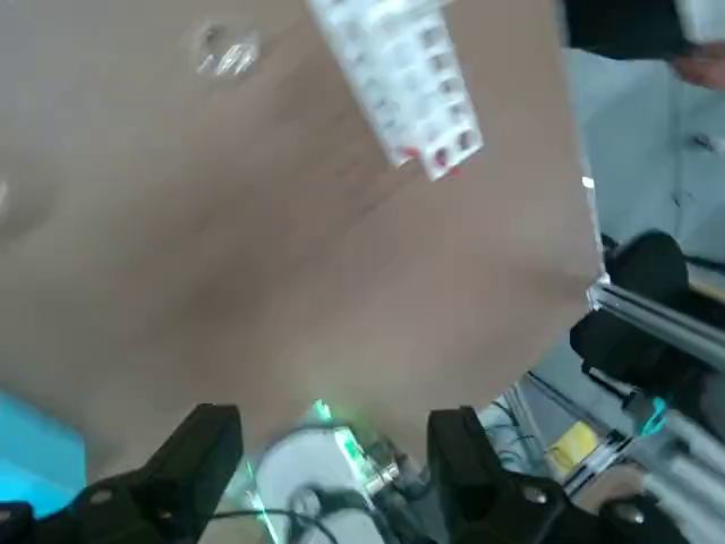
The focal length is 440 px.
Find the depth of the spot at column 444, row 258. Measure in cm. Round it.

67cm

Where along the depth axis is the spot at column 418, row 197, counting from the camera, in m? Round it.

0.61m

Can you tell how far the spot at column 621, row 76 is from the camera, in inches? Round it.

68in

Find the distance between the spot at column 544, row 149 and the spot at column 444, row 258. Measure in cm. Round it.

23cm

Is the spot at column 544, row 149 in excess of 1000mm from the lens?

no

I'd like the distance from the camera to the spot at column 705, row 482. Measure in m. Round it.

2.89m

